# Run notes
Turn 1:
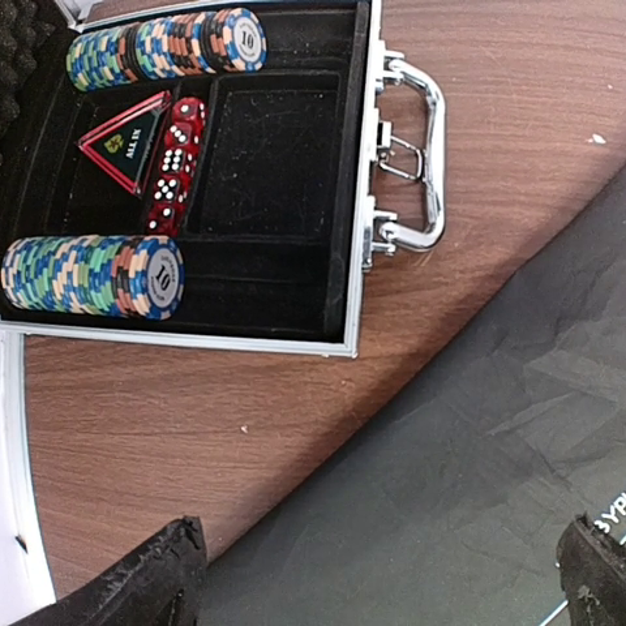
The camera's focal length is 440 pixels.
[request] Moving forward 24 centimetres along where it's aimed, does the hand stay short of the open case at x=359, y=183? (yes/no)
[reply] no
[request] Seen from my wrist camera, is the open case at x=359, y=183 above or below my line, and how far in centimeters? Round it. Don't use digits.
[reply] seven centimetres up
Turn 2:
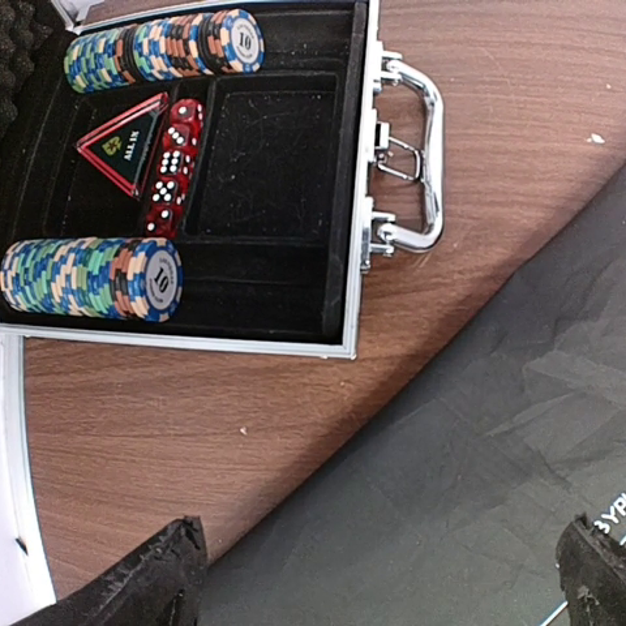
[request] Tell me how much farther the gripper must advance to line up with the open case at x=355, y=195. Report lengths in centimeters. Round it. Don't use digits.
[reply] thirteen centimetres
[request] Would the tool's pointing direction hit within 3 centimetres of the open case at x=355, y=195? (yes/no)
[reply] no
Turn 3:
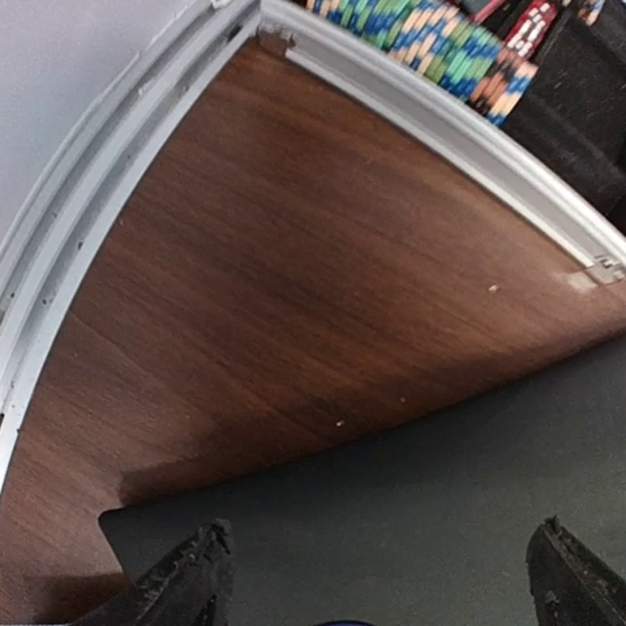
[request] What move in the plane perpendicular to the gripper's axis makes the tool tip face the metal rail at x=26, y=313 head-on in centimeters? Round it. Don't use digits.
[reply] fifteen centimetres left / three centimetres up
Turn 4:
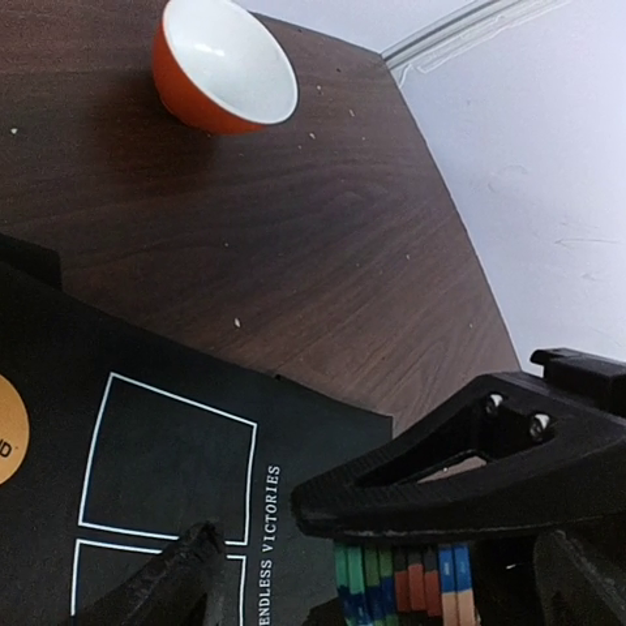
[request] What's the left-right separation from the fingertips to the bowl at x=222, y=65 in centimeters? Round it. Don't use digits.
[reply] twelve centimetres left
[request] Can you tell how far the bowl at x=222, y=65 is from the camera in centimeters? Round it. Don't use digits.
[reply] twenty-seven centimetres
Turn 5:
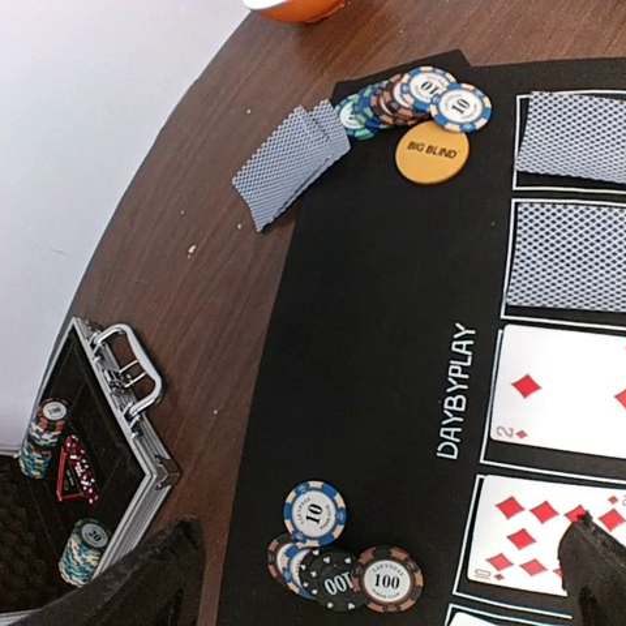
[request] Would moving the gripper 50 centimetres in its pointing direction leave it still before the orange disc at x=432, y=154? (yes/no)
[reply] no
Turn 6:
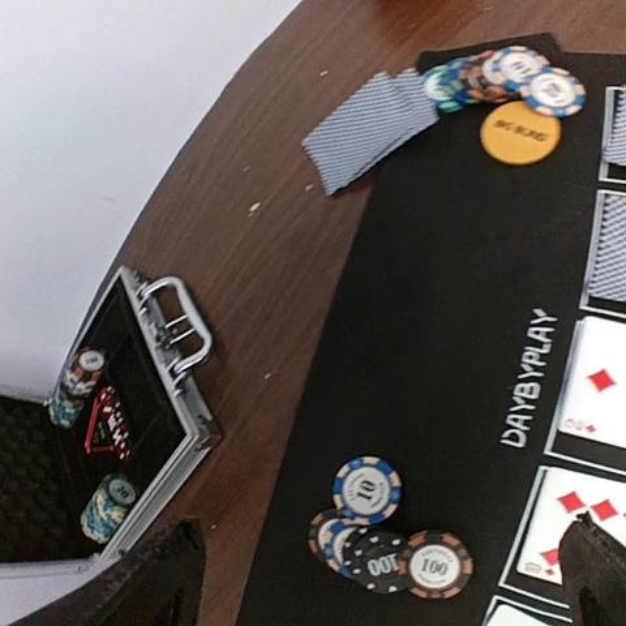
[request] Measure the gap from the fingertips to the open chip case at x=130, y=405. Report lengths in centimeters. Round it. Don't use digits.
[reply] thirty-six centimetres
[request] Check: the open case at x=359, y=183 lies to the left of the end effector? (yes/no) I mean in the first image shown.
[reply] yes
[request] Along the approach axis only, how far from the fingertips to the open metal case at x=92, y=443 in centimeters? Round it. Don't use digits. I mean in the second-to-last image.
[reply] twenty-one centimetres
